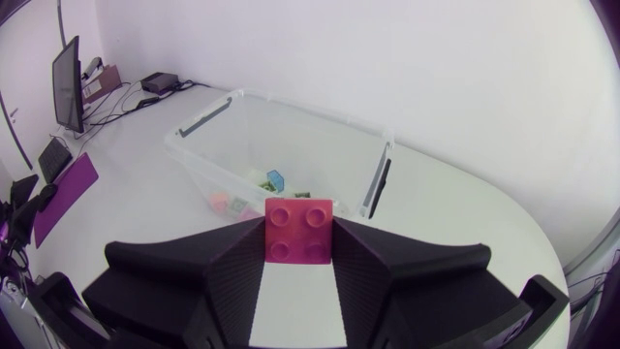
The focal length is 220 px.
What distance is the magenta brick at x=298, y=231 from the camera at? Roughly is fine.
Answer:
10 centimeters
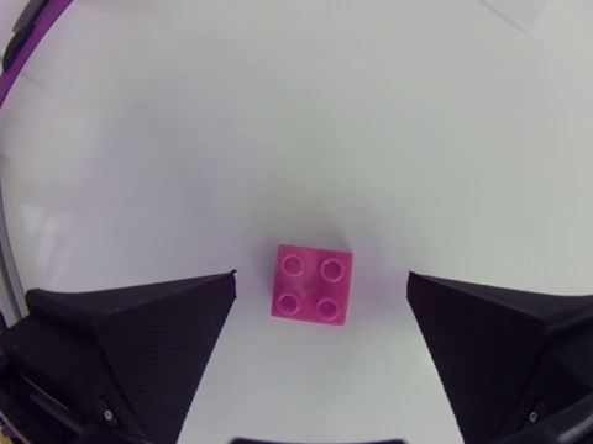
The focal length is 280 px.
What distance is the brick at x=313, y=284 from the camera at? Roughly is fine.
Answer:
11 centimeters
